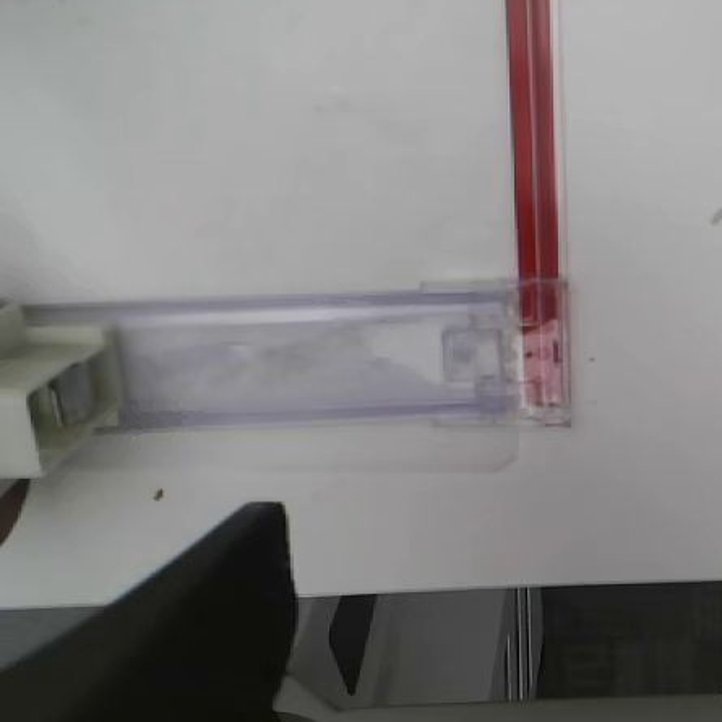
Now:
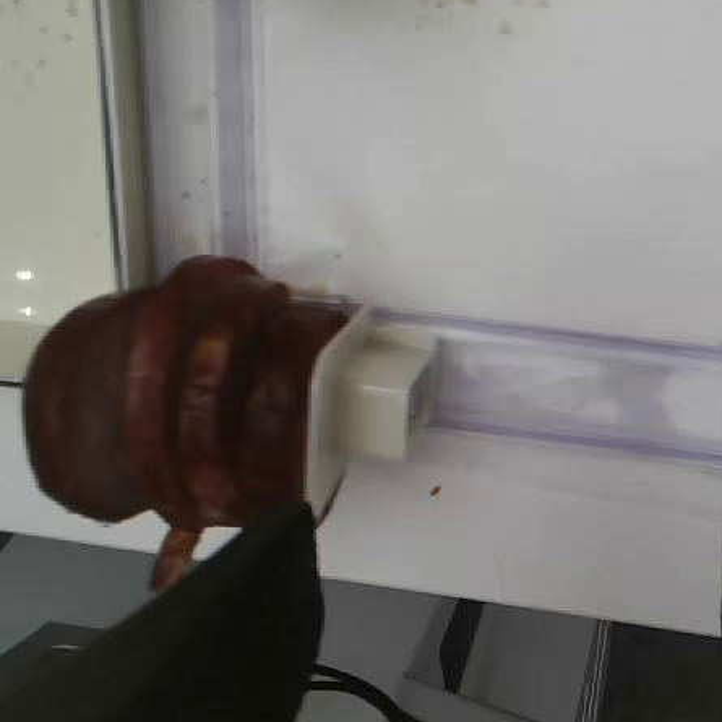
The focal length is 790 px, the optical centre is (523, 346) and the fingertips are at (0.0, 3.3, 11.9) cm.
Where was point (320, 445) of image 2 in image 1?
out of view
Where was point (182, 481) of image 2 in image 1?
out of view
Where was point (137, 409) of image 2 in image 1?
out of view
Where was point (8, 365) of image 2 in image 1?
out of view
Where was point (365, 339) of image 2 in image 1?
[16, 344]
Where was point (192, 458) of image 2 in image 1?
out of view
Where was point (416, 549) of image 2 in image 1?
[154, 560]
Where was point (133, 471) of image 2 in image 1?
out of view
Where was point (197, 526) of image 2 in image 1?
out of view
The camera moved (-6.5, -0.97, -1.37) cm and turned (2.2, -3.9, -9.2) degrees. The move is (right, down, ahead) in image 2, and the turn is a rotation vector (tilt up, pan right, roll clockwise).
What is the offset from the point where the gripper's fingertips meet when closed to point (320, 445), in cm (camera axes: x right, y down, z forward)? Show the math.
Match in image 1: out of view, so can't triangulate
Depth by eye ≈ 17.4 cm
Right of the camera = (x − centre x) × depth / focal length = (320 − 523) × 17.4 / 790 = -4.5 cm
Down from the camera = (y − centre y) × depth / focal length = (445 − 346) × 17.4 / 790 = 2.2 cm
From the fingertips = (right, down, depth) − fingertips = (-4.5, 2.2, 17.4) − (0.0, 3.3, 11.9) = (-4.5, -1.1, 5.5) cm
If I closed now, would that point be between the fingertips? no
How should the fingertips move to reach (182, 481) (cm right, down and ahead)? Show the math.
Match in image 1: out of view, so can't triangulate
Depth by eye ≈ 16.9 cm
Right of the camera = (x − centre x) × depth / focal length = (182 − 523) × 16.9 / 790 = -7.3 cm
Down from the camera = (y − centre y) × depth / focal length = (481 − 346) × 16.9 / 790 = 2.9 cm
From the fingertips = (right, down, depth) − fingertips = (-7.3, 2.9, 16.9) − (0.0, 3.3, 11.9) = (-7.3, -0.4, 5.0) cm
If I closed now, would that point be between the fingertips? no
